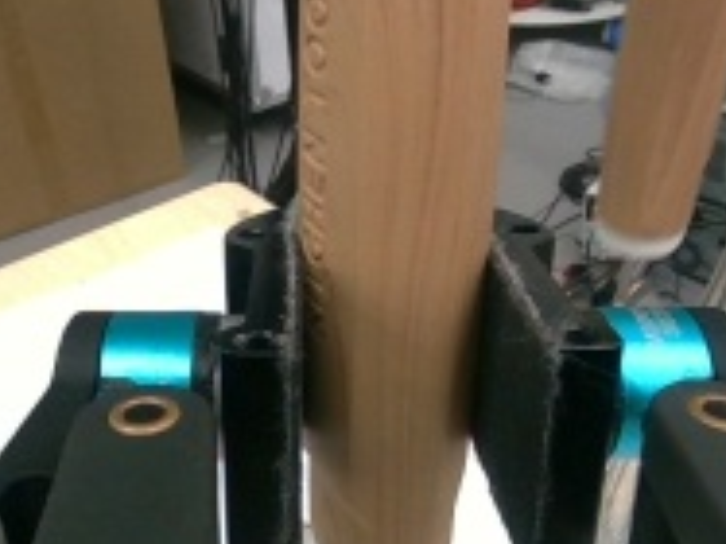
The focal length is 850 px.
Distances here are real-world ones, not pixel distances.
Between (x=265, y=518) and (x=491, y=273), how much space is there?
3.6 cm

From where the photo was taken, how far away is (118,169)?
211.7 cm

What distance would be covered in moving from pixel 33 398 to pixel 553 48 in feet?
8.21

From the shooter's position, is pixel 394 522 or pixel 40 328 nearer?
pixel 394 522

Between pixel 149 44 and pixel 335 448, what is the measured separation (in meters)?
2.07

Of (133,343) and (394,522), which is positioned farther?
(394,522)

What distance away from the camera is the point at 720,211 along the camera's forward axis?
5.373 feet

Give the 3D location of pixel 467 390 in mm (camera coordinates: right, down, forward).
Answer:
(12, 14, 100)

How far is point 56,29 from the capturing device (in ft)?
6.12

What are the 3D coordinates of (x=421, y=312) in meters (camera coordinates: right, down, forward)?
(0.006, 0.004, 0.092)

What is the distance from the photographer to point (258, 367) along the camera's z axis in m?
0.08

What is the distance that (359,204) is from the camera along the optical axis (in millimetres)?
88

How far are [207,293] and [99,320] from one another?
0.60m

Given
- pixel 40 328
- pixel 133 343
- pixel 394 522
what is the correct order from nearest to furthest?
1. pixel 133 343
2. pixel 394 522
3. pixel 40 328

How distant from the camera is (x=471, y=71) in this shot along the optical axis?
8.5cm

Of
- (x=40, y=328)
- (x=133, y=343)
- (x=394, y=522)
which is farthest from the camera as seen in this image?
(x=40, y=328)

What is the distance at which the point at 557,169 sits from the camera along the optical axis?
2.21 m

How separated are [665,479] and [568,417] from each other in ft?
0.04

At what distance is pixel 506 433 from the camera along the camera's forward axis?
0.297ft

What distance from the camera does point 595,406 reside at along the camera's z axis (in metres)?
0.08

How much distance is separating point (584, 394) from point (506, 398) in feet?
0.04

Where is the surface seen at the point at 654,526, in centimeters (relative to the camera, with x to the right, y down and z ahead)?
(2.5, 2.2, 7.4)
